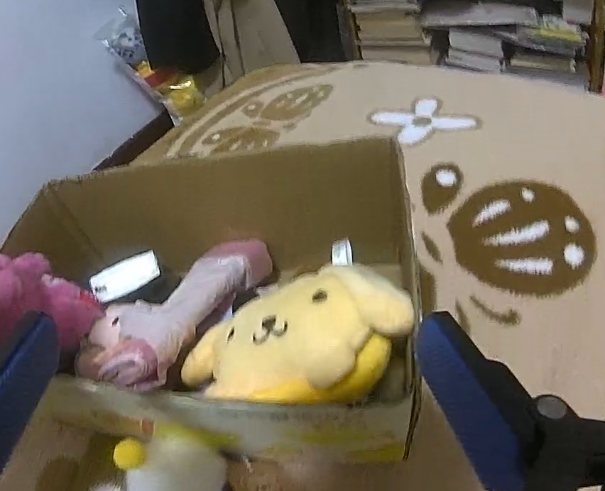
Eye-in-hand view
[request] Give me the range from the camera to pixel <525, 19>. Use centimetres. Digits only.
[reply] 89.2
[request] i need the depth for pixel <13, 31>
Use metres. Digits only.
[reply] 0.847
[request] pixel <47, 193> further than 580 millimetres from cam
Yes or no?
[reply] no
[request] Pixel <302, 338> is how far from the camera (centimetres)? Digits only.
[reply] 16.8
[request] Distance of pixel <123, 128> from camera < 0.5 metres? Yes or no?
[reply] no
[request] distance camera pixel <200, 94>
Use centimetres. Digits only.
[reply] 116.5
